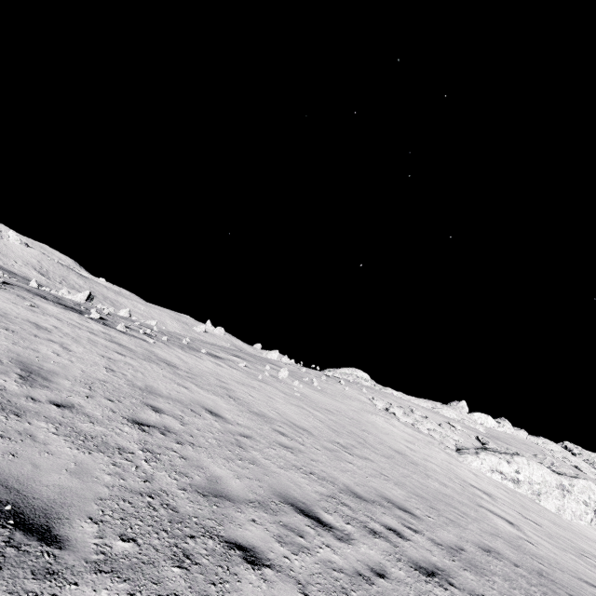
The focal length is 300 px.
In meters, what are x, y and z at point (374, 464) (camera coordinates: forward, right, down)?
(11.05, 2.85, 6.16)

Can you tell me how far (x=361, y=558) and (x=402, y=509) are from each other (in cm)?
384

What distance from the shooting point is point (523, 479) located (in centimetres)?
1905

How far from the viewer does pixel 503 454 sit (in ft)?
68.0

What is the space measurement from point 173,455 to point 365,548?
363 centimetres

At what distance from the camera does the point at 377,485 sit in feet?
28.8

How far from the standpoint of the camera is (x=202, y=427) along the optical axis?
22.8 ft

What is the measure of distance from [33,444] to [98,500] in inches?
49.4

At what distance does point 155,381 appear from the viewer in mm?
8758

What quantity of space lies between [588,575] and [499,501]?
4.31 metres

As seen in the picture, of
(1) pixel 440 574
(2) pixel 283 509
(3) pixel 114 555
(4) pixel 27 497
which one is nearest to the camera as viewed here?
(3) pixel 114 555

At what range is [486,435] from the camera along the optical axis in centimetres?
3145

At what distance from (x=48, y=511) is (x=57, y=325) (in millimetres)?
9274

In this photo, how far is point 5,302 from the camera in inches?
404

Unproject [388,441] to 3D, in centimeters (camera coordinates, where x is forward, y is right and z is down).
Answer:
(1567, 478, 757)

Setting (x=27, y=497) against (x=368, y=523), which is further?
(x=368, y=523)

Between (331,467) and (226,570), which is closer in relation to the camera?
(226,570)

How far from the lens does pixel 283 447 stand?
26.9ft

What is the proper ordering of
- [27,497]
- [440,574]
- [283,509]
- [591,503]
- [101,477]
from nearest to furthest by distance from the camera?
[27,497]
[101,477]
[283,509]
[440,574]
[591,503]

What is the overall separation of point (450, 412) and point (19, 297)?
39829mm

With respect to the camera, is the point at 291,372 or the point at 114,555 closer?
the point at 114,555

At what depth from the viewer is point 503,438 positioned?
36.2 m

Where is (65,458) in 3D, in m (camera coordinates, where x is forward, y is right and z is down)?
(3.81, -2.97, 2.05)
